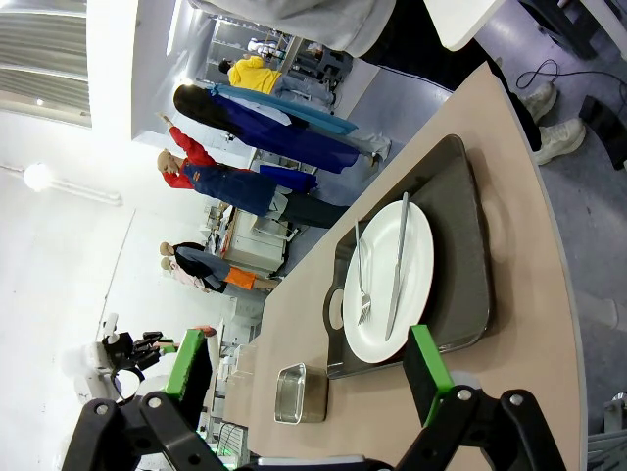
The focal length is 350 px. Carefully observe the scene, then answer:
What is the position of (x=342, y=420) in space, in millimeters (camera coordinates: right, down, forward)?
(50, 318, 580)

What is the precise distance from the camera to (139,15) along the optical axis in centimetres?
264.2

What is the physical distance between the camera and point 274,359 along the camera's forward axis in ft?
3.519

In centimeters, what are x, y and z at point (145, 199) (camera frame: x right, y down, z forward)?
(-284.9, -71.0, 552.4)

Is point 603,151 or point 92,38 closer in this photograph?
point 603,151

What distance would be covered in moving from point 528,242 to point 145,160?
206.96 inches

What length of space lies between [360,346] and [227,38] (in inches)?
246.71

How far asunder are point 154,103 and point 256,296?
3.227 metres

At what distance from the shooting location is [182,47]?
4.418 m

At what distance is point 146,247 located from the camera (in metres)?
5.479

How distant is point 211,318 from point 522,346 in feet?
18.616

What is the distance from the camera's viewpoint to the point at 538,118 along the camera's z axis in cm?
125.6

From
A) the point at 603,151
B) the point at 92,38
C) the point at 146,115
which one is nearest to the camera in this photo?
the point at 603,151

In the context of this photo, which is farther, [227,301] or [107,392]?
[227,301]

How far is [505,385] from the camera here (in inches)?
11.97

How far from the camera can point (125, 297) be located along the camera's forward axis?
4994 millimetres

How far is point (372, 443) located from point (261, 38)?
6.175 m

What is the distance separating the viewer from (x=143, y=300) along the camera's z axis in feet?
16.798

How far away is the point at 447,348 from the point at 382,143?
94.48 inches

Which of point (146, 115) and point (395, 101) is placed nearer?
point (395, 101)

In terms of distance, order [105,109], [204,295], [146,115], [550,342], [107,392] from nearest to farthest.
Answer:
[550,342]
[107,392]
[105,109]
[146,115]
[204,295]

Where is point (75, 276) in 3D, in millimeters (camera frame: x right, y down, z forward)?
(-3741, 538, 4700)

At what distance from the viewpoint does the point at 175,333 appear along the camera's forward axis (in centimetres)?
516.5
